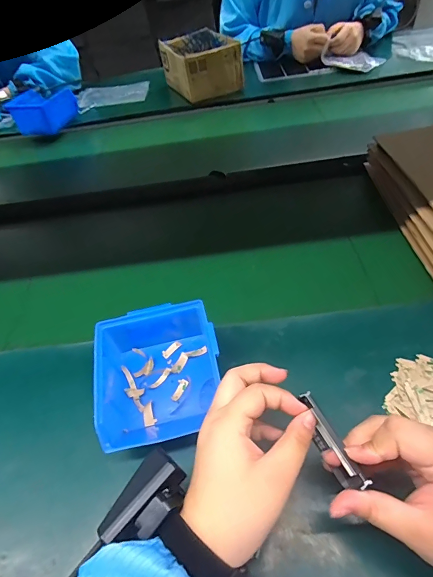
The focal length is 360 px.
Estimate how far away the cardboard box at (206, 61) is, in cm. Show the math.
Edges: (164, 74), (241, 54)
Physical size ≈ 20.9 cm
Size in pixels = √((241 - 164)² + (74 - 54)²) = 80 px
Depth = focal length × physical size / size in pixels = 360 × 20.9 / 80 = 94.0 cm
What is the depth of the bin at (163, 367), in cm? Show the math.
Edges: (155, 305), (154, 444)
Physical size ≈ 15.0 cm
Size in pixels = √((155 - 154)² + (444 - 305)²) = 139 px
Depth = focal length × physical size / size in pixels = 360 × 15.0 / 139 = 38.8 cm
